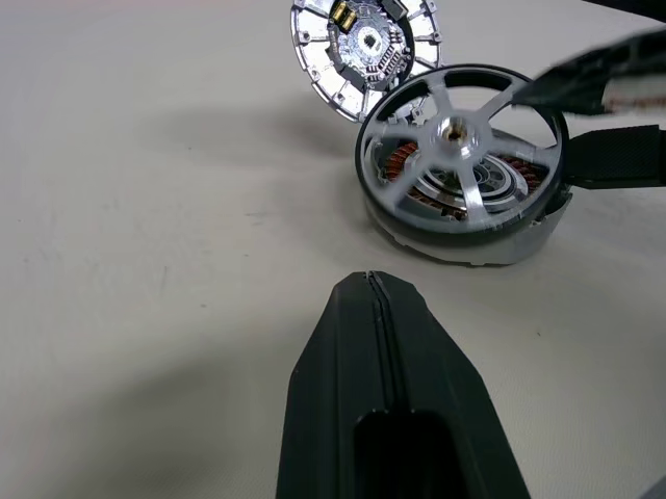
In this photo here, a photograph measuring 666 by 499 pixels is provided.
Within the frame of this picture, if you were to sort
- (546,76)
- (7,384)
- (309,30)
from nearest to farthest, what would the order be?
(7,384)
(546,76)
(309,30)

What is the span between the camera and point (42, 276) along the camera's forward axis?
0.156 m

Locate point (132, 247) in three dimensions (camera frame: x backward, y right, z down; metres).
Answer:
(-0.170, -0.084, -0.002)

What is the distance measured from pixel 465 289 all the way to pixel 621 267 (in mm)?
78

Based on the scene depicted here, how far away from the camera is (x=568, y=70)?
0.146 meters

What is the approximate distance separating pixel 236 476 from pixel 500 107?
17.1 centimetres

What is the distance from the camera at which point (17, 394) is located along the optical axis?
0.121m

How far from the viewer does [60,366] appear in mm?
129

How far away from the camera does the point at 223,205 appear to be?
19.6cm

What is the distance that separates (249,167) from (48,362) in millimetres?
130

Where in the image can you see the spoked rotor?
[458,156]

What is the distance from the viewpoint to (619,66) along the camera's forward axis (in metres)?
0.133

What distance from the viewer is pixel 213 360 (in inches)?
5.31

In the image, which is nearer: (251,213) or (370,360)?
(370,360)

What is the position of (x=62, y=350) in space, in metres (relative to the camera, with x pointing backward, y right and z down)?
(-0.133, -0.089, 0.032)

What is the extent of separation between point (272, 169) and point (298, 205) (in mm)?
34

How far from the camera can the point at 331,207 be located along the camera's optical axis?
0.660 feet
